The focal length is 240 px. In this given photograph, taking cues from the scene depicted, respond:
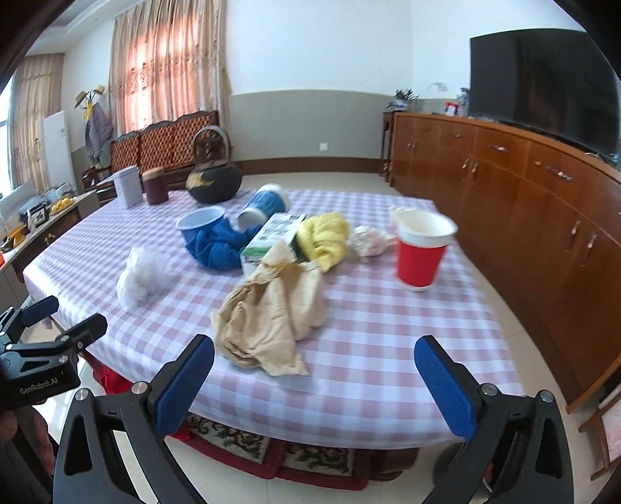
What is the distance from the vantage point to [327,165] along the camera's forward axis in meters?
2.631

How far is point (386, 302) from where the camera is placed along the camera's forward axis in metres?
0.252

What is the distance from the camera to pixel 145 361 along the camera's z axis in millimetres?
185

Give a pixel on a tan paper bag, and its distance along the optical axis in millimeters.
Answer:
[268,322], 197 millimeters

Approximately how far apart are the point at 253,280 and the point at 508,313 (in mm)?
1106

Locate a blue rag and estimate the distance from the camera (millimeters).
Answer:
(217, 244), 301 millimeters

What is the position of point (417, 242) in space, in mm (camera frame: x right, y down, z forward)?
(109, -11, 229)

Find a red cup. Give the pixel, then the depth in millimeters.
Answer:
(422, 254), 235 millimeters

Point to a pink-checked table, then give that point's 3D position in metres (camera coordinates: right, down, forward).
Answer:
[389, 350], at (0.072, 0.088, 0.197)

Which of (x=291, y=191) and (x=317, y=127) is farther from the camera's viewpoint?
(x=317, y=127)

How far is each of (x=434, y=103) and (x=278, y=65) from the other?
1630 mm

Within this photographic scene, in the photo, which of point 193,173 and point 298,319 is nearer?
point 298,319

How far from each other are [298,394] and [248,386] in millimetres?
42

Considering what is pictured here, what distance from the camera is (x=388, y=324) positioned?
22.4 cm

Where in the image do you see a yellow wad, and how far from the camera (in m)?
(325, 238), 0.298 m

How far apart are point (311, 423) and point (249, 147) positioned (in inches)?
109.16

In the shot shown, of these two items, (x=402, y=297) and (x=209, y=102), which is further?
(x=209, y=102)

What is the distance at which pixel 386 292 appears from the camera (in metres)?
0.266

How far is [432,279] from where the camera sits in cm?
25.8

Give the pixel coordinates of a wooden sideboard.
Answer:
(526, 201)

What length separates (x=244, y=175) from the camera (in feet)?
8.700

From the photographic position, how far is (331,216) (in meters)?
0.305

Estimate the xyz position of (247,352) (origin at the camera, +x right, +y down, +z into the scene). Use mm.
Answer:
(-50, 79, 175)
